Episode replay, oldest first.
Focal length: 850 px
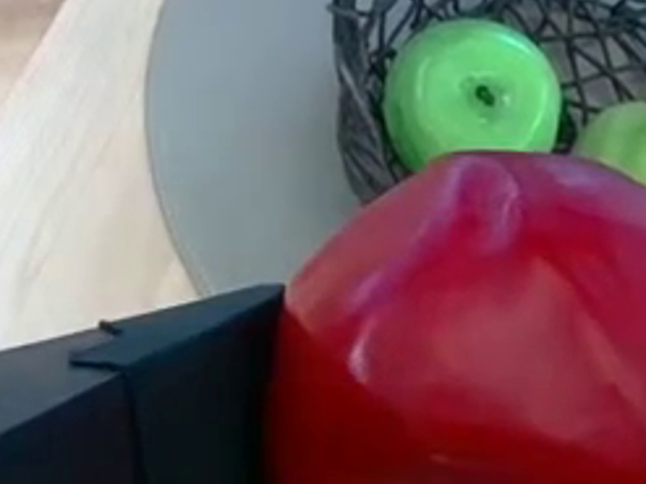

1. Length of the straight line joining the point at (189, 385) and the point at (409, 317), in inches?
0.9
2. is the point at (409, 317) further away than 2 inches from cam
Yes
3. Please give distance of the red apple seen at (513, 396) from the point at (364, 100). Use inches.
9.6
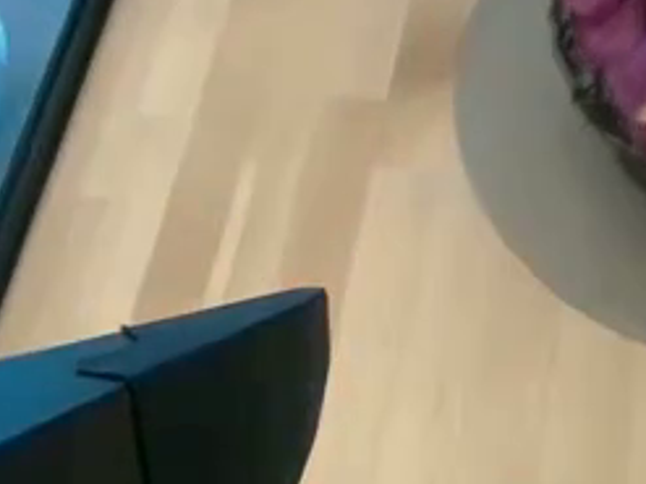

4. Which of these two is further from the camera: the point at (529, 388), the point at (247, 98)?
point at (247, 98)
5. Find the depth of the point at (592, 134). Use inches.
21.0
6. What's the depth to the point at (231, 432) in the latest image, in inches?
3.2
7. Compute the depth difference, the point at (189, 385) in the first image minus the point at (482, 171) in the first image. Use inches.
-0.9
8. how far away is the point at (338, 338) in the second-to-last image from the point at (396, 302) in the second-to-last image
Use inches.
0.3
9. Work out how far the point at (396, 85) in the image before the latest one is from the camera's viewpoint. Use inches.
14.3
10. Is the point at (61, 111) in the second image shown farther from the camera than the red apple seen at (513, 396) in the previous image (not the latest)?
Yes
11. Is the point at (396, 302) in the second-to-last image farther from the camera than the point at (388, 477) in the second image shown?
No
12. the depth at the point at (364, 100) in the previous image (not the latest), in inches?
12.4
